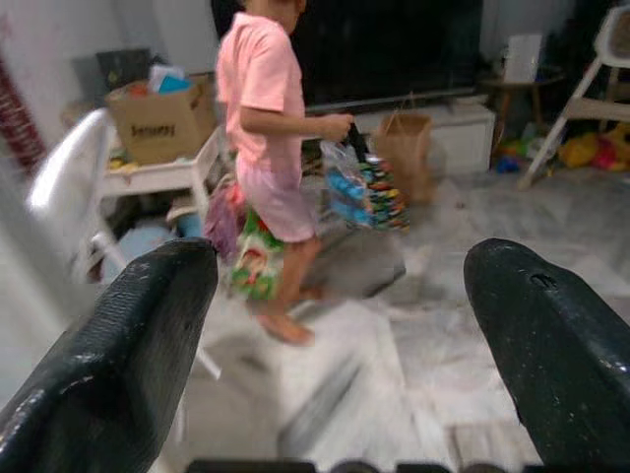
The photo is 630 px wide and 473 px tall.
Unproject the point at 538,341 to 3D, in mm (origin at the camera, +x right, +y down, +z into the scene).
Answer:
(39, 19, 70)

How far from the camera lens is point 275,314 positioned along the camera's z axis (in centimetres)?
120.0

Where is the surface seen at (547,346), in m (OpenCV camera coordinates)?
(0.039, 0.019, 0.068)

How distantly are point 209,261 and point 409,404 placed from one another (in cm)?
99.4

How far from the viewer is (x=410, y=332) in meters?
1.155

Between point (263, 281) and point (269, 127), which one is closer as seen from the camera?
point (269, 127)

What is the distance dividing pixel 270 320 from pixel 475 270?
45.26 inches

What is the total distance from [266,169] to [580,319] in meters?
0.912

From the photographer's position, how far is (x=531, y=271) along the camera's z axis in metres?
0.079

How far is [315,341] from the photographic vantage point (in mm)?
1178

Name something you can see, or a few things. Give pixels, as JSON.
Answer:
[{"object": "cardboard box", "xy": [163, 124]}]

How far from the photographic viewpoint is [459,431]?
2.958 feet

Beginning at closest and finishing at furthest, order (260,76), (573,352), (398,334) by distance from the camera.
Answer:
1. (573,352)
2. (260,76)
3. (398,334)

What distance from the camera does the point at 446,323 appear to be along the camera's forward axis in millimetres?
1164

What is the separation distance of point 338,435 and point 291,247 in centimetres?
47.9

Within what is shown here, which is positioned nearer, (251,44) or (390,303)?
(251,44)

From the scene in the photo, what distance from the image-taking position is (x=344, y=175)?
0.904m

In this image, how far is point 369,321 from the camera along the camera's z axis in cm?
121.4
